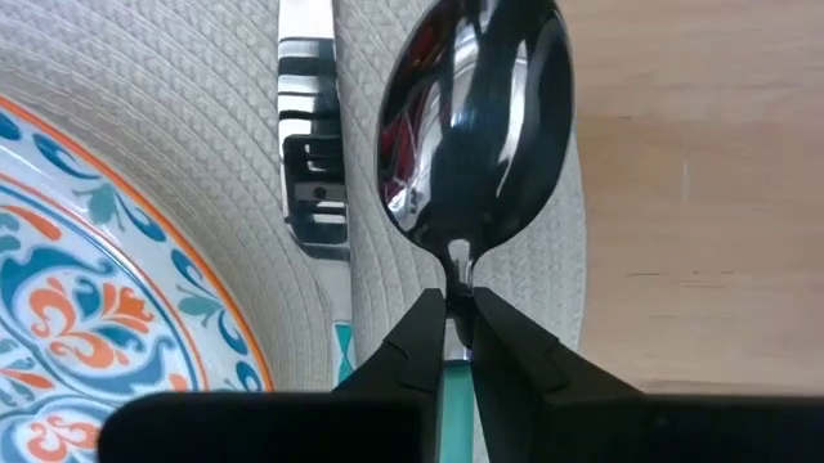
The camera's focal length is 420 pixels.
**Question:** Reading across the image the way English is read, which one comes later, the teal handle at (453, 387) or the knife at (313, 179)?
(1) the knife
(2) the teal handle
**Answer:** 2

**Question:** A sideways reach starts at the knife at (313, 179) and ends at the teal handle at (453, 387). Which image direction is that, right or left?
(1) left
(2) right
**Answer:** 2

**Question:** If you index the photo as a matrix with rows counted from the top, does the teal handle at (453, 387) sit in a later row than the knife at (313, 179)?
(1) yes
(2) no
**Answer:** 1

